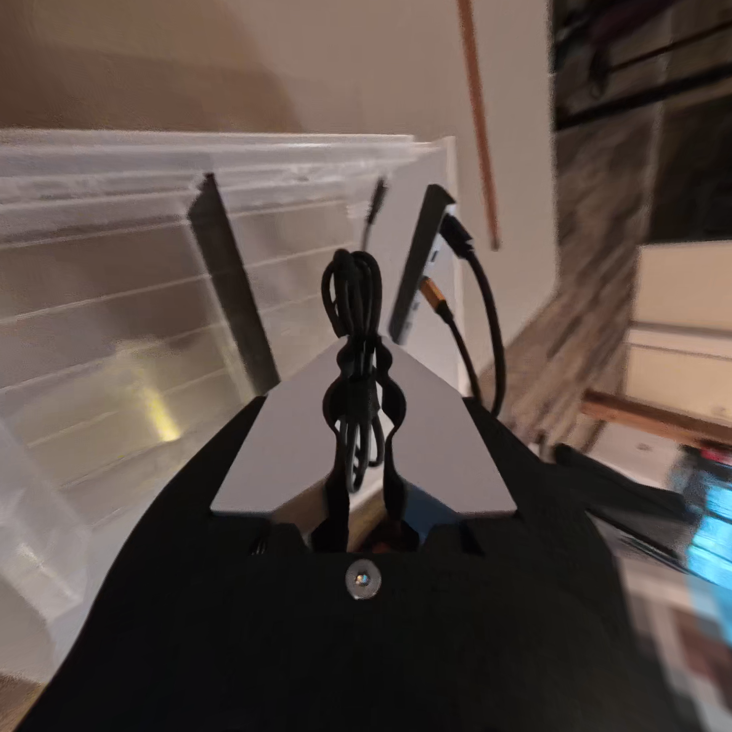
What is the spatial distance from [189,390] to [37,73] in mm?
180

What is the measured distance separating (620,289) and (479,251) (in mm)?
3599

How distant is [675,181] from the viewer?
106.58 inches

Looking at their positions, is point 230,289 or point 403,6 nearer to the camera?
point 230,289

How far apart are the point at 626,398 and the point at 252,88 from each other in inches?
215.77

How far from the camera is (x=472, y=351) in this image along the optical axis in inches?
17.38

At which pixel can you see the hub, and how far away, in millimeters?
(416, 261), 161 millimeters

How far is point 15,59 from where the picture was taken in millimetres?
145

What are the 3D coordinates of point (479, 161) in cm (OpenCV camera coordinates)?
(13.1, -23.7, 35.6)

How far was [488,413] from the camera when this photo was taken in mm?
90

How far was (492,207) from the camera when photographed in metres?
0.39

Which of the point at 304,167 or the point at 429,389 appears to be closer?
the point at 429,389

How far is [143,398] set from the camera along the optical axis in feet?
0.68

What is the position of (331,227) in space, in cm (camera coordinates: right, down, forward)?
(-2.9, -11.9, 26.2)

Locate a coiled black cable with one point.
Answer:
(352, 285)

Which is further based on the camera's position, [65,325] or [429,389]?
[65,325]

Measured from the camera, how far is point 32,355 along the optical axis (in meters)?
0.17

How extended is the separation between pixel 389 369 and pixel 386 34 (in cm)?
30.9

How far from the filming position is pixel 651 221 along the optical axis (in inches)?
117.30
